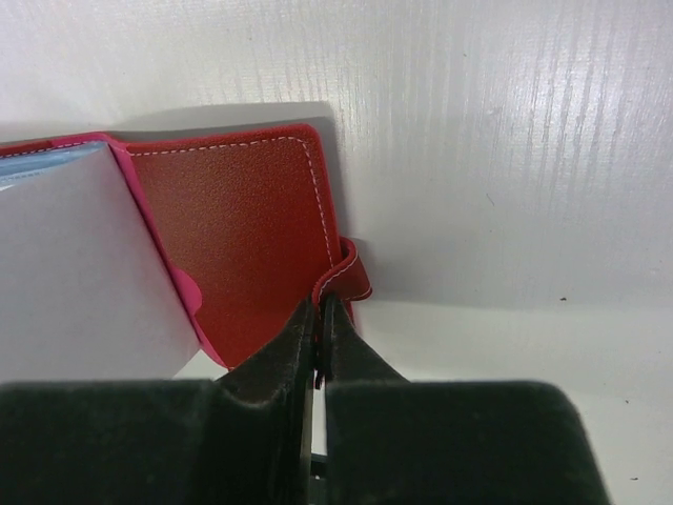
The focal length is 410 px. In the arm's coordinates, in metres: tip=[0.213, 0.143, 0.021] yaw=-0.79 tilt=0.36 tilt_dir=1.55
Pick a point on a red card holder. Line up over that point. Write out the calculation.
Red card holder: at (237, 209)
Going straight down, the gripper lands at: (331, 289)
Offset right in the picture ≈ -0.028 m
Offset up in the picture ≈ 0.036 m
Picture right, in the arm's axes = (cos(yaw), sin(yaw)) = (cos(-0.79), sin(-0.79)) = (0.704, -0.710)
Picture up, in the arm's axes = (-sin(yaw), cos(yaw)) = (0.710, 0.704)
Move = offset right × picture right + offset up × picture up = -0.028 × (0.704, -0.710) + 0.036 × (0.710, 0.704) = (0.006, 0.045) m
Goal = tip + move = (0.213, 0.143) + (0.006, 0.045) = (0.219, 0.188) m
Distance to move = √(0.006² + 0.045²) = 0.045 m
Lined up already (within 0.02 m)? 0.045 ≥ 0.02, so no
